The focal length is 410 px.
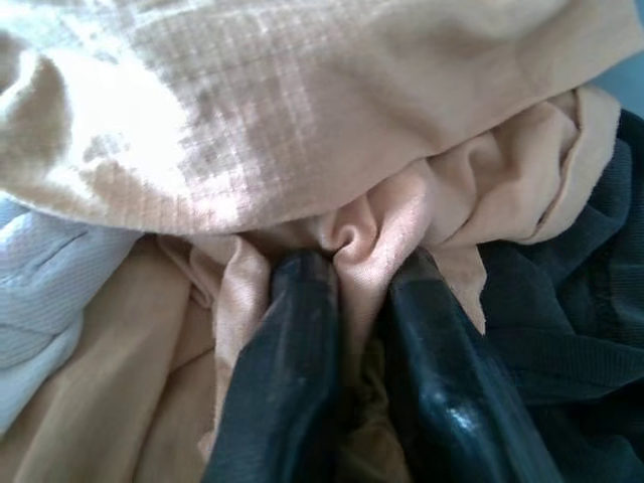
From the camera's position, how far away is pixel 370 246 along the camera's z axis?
77 mm

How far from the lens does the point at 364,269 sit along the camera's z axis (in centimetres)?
7.5

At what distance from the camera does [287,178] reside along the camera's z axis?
0.07 meters

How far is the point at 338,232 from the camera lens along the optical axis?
0.265ft
